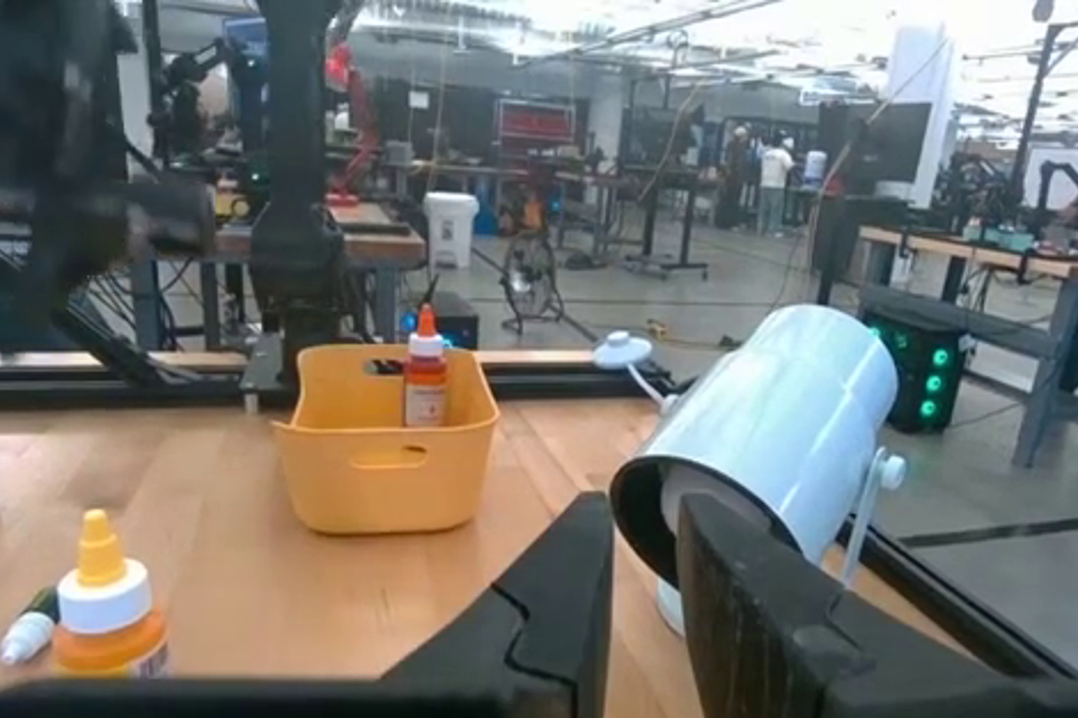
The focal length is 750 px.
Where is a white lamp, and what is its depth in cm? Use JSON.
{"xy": [762, 443], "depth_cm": 34.6}
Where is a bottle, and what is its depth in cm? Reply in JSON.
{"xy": [111, 620], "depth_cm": 24.8}
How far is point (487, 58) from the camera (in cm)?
409.7
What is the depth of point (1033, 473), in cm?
275.3
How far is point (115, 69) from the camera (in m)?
0.351
